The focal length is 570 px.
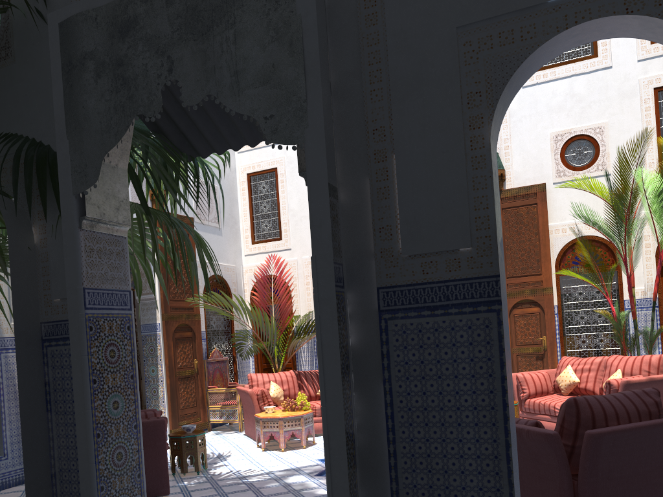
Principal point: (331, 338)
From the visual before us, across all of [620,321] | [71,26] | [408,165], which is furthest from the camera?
[620,321]

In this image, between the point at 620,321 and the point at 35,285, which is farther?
the point at 620,321

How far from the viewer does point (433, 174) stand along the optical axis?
206 centimetres

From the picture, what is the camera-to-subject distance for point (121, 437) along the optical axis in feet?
8.34

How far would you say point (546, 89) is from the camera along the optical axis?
6181 mm

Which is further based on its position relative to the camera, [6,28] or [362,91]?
[6,28]

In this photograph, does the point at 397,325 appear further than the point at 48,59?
No

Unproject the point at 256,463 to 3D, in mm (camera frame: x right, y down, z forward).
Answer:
(-637, 1062, 4792)

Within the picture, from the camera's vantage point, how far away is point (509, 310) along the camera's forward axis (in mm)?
6339

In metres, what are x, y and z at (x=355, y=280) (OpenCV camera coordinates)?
(0.09, -0.22, 2.21)

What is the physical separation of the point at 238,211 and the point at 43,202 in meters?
5.18

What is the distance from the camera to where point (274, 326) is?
6.41 meters

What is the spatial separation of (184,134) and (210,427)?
4237 millimetres

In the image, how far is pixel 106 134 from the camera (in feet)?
7.58

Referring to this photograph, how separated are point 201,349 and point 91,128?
14.6 ft

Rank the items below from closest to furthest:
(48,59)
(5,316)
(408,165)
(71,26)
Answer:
(408,165), (71,26), (48,59), (5,316)

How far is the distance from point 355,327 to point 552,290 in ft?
15.0

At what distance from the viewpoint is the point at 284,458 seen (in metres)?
4.91

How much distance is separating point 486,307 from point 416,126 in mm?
711

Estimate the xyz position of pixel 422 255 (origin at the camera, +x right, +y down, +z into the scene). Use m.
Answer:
(0.33, -0.30, 2.09)

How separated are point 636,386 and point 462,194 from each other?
3.07 metres

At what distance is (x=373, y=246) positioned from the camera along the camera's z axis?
216 cm

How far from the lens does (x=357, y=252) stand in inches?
86.7
